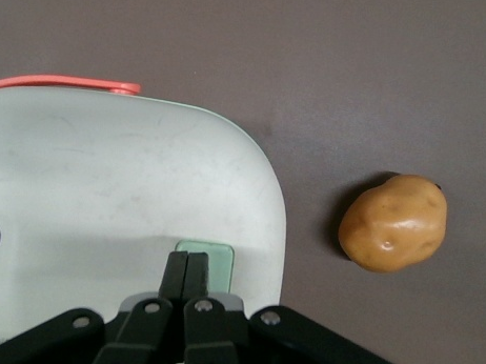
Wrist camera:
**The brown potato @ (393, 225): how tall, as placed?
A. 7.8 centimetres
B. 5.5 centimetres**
B

